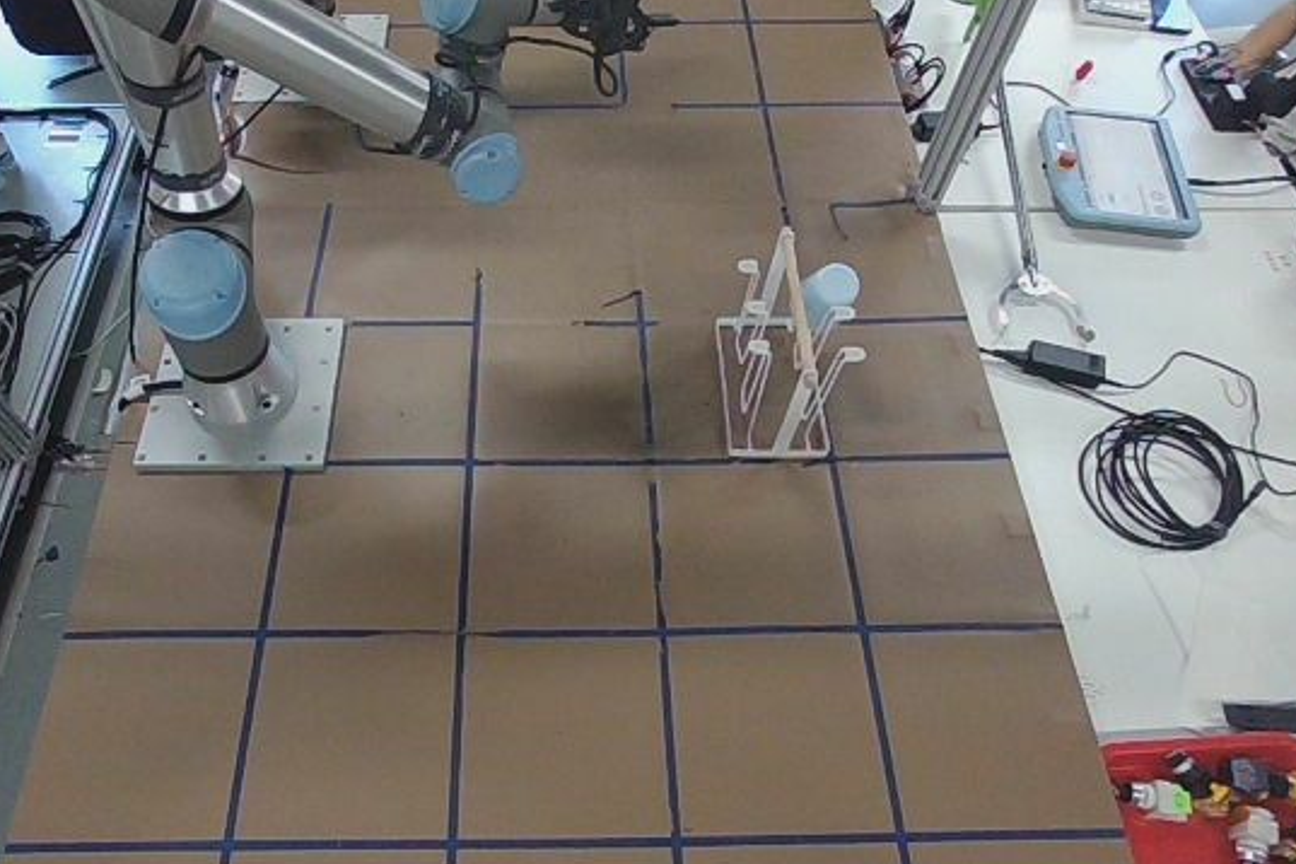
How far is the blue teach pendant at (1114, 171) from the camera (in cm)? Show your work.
Edge pixels: (1042, 165), (1187, 177)
True size: about 23.5 cm
Size in pixels = sqrt((1187 - 1042)^2 + (177 - 165)^2) = 145 px
Focal length: about 890 px
Depth = focal length * true size / size in pixels = 890 * 23.5 / 145 = 144.2 cm
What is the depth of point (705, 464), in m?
1.178
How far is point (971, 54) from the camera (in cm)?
120.8
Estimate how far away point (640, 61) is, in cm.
160.2
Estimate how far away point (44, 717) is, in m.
1.019
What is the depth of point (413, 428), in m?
1.212
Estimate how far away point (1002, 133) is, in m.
1.532
